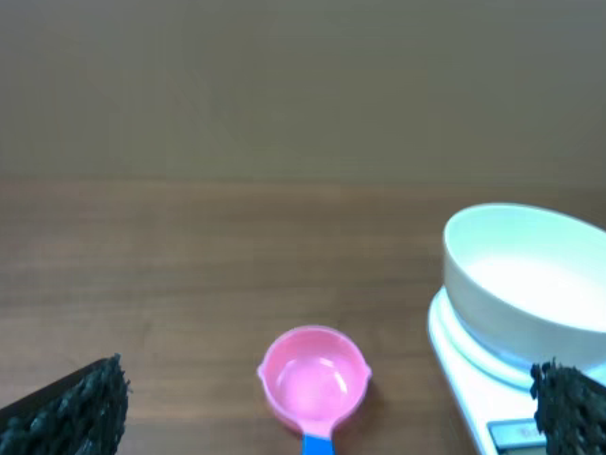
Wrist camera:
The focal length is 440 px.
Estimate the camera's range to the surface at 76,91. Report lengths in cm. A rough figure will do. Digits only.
56
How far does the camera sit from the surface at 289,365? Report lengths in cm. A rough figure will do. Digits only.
34
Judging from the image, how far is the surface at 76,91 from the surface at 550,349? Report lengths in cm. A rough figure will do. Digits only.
58
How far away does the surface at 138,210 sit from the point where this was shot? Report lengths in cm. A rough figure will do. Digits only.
56
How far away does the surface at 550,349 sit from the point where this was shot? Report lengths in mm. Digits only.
280
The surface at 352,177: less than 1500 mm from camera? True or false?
true
